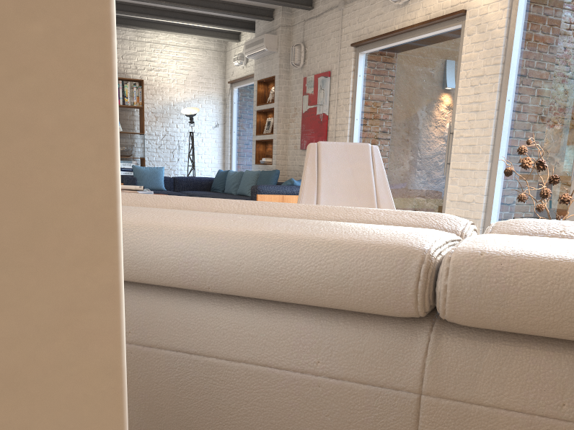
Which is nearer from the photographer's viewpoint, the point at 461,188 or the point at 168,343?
the point at 168,343

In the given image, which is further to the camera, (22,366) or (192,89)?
(192,89)

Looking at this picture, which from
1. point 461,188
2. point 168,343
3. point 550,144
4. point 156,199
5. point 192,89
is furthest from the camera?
point 192,89

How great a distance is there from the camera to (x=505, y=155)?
5.87 meters

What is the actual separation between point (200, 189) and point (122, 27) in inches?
108

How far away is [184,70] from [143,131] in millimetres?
1423

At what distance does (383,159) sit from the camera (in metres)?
7.65

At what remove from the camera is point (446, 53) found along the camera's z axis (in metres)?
6.70

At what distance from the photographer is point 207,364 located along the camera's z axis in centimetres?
86

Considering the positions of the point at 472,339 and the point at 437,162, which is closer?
the point at 472,339

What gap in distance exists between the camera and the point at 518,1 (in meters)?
5.78

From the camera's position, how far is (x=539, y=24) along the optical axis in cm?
564

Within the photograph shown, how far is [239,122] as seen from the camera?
38.9 feet

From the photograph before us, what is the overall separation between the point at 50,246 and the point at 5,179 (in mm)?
48

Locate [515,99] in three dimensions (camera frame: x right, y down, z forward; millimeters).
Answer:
(1993, -980, 5809)

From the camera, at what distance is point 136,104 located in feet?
36.9

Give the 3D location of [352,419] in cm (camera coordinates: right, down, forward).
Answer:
(8, 26, 77)

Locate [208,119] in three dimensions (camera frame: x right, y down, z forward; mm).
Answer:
(-1446, -1688, 12134)

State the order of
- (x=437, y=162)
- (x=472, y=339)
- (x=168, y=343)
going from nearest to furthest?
(x=472, y=339) < (x=168, y=343) < (x=437, y=162)

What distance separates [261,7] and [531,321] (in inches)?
376

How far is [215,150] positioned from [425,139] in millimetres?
5997

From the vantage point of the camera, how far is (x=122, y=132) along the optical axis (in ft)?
36.4

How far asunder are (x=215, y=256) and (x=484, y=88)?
5.65 m
